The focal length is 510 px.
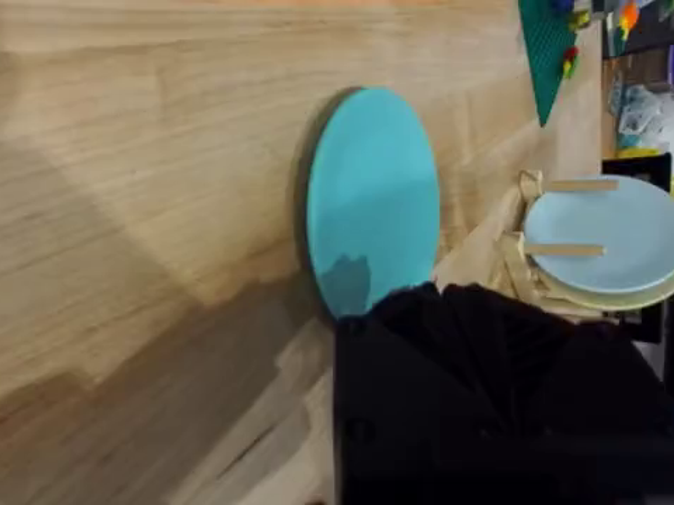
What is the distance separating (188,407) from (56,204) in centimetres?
7.5

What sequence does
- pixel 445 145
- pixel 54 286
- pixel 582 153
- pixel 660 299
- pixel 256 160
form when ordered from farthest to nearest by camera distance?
pixel 582 153, pixel 660 299, pixel 445 145, pixel 256 160, pixel 54 286

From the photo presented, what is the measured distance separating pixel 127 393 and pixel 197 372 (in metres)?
0.03

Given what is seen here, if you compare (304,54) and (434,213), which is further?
(434,213)

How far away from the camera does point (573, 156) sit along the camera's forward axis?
60.1cm

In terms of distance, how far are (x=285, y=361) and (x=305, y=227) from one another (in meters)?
0.05

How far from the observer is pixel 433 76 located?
0.956 ft

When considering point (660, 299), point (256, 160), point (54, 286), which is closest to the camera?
point (54, 286)

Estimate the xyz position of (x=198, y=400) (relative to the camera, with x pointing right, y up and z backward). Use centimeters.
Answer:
(-4.5, -4.8, -16.4)

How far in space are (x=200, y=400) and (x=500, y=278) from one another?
0.30m

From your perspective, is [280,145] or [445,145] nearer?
[280,145]

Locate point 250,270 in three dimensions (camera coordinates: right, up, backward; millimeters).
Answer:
(-31, -6, -180)

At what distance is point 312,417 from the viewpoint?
0.703 ft

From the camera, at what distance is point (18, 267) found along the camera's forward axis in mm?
118

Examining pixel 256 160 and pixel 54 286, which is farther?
pixel 256 160

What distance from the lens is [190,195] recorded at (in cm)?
15.7

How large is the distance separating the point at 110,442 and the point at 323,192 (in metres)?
0.12

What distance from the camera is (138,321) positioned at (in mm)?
144

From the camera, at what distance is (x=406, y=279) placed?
0.26m

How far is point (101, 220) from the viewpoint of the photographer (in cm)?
13.4

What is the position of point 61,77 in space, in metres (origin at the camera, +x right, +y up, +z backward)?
(-0.067, 0.043, -0.124)

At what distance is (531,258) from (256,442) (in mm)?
297

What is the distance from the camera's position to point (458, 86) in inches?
12.60
